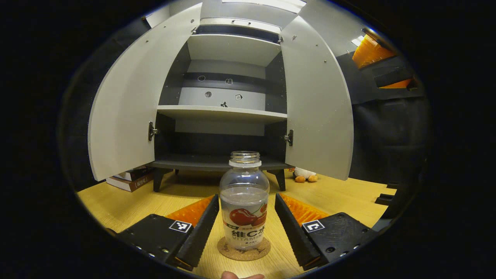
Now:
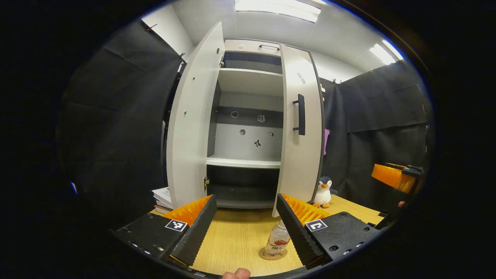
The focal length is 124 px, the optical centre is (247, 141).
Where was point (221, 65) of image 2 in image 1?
[193, 33]
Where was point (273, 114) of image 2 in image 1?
[243, 79]
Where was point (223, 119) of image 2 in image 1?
[189, 83]
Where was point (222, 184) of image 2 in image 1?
[184, 153]
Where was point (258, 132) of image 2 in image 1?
[226, 94]
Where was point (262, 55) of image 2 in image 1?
[233, 26]
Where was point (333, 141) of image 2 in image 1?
hidden
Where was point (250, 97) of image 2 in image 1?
[218, 63]
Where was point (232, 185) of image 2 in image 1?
[195, 154]
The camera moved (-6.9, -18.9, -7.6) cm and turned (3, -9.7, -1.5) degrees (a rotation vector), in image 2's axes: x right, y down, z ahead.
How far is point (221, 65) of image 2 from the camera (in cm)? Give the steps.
Match in image 1: (193, 33)
Lens distortion: too large to triangulate
Depth ≈ 45.9 cm
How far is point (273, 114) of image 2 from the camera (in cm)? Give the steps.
Match in image 1: (243, 79)
Lens distortion: too large to triangulate
Depth ≈ 70.6 cm
